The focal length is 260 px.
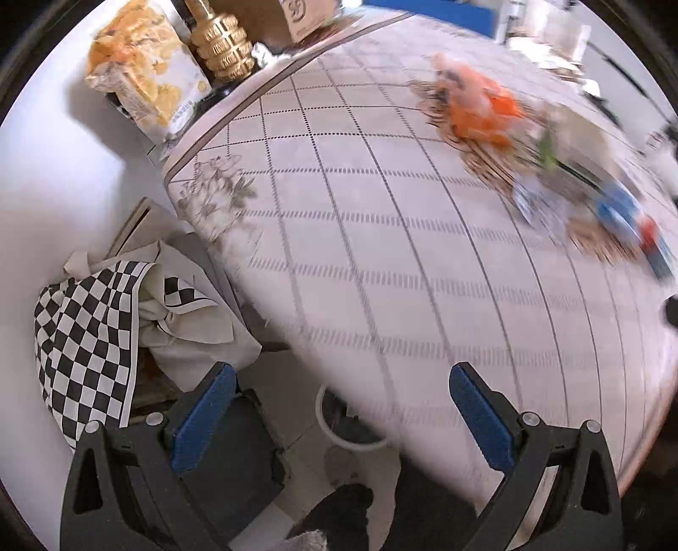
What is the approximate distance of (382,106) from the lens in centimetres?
26.1

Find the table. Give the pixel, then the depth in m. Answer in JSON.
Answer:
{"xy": [424, 297], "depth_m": 0.207}

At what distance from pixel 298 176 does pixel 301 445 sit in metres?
0.974

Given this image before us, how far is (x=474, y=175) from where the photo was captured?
22.3cm

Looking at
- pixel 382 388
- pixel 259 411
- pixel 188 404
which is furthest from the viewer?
pixel 259 411

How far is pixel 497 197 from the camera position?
0.214 metres

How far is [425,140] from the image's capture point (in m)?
0.240

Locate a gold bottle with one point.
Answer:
(220, 47)

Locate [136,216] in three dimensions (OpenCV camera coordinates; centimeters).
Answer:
(-56.4, -19.5, 52.8)

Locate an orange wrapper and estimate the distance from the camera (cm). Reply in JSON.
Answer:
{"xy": [479, 110], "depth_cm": 19.5}

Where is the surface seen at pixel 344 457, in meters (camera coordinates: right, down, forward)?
(0.012, 0.625, 0.800)

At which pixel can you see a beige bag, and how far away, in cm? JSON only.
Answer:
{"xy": [191, 305], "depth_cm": 50.5}

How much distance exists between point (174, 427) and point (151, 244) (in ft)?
2.464

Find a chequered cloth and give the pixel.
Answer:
(89,339)

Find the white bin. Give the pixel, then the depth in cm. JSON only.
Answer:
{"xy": [339, 432], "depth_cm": 64.9}

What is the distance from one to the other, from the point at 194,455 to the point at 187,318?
0.526 meters

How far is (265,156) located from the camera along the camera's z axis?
270 millimetres

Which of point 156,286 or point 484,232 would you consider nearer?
point 484,232

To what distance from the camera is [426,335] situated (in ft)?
0.658

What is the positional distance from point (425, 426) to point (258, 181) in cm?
29.6

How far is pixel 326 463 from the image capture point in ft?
2.663

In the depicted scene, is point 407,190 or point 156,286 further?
point 156,286

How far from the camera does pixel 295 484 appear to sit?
2.744 feet
